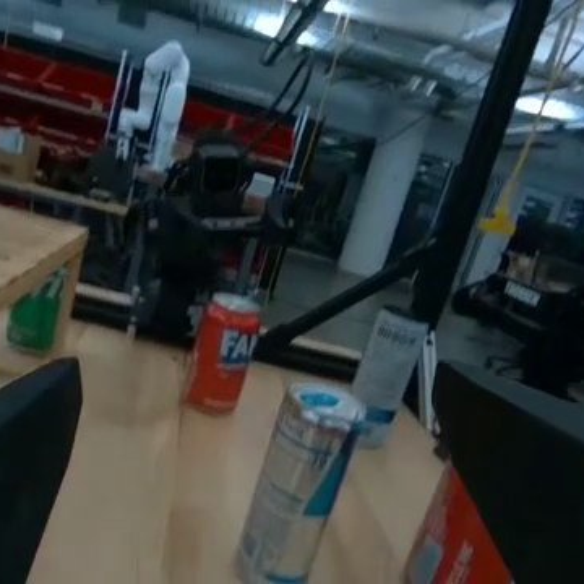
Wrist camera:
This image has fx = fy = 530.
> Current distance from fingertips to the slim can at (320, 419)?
approximately 0.222 m
